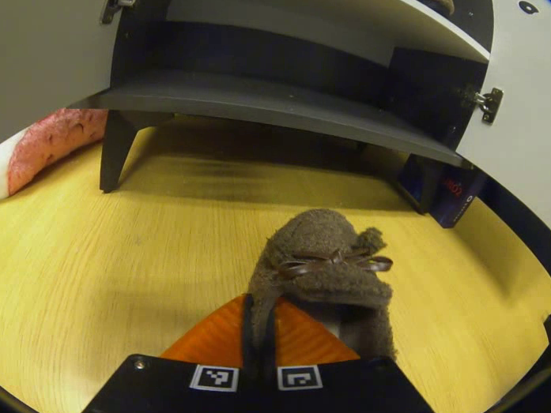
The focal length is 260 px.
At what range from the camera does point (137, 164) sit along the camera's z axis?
28.9 centimetres

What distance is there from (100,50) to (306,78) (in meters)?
0.379

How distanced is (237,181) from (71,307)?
0.245 metres

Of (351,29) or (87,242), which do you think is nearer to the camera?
(87,242)

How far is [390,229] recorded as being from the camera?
30.8 cm

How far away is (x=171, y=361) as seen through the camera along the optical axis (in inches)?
2.70

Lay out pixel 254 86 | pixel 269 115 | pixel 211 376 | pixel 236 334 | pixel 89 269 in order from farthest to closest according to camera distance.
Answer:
pixel 254 86 → pixel 269 115 → pixel 89 269 → pixel 236 334 → pixel 211 376

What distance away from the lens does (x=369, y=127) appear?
0.817 ft

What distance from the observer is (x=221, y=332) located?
0.103 metres

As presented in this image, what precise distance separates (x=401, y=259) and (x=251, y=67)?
0.414 m

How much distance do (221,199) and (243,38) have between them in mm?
325

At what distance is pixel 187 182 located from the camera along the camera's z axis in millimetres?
284

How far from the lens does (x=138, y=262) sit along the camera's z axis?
181mm

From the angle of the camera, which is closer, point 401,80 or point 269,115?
point 269,115

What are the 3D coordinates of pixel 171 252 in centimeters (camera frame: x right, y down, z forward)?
(-8.7, 4.5, 19.9)

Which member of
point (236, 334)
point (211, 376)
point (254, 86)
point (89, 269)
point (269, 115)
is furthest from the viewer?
point (254, 86)

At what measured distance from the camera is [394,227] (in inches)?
12.35

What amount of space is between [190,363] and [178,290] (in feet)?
0.366

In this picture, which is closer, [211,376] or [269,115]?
[211,376]

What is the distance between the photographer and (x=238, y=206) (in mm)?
272

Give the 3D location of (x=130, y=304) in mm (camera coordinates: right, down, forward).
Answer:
(-103, 83, 149)

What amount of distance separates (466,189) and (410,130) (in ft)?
0.441

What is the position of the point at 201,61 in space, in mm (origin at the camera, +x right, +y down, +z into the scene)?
(-123, -283, 356)
